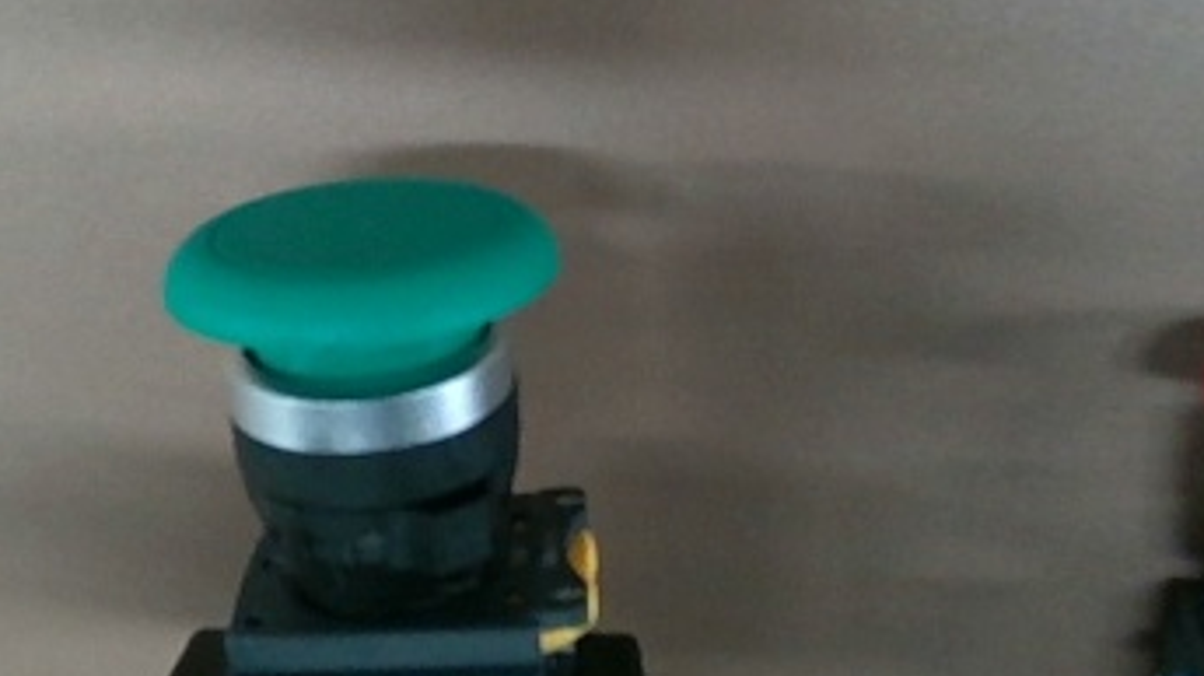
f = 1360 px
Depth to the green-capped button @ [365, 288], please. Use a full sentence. The green-capped button @ [365, 288] sits 12.7cm from the camera.
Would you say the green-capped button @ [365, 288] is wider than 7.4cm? nope
